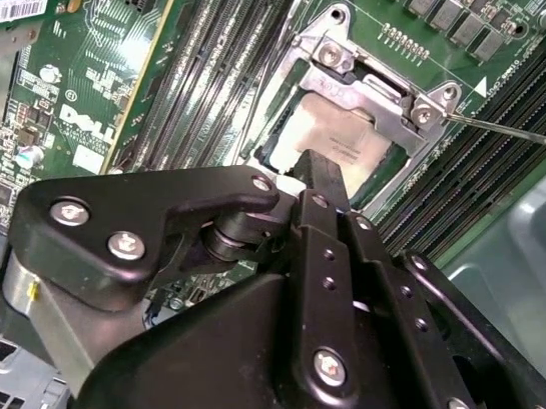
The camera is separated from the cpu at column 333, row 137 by 6.7 in.
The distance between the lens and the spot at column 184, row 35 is 6.3 in.
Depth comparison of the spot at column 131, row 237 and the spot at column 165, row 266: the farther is the spot at column 165, row 266.
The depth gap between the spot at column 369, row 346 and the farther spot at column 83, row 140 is 4.2 in.
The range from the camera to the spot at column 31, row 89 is 7.1 in.
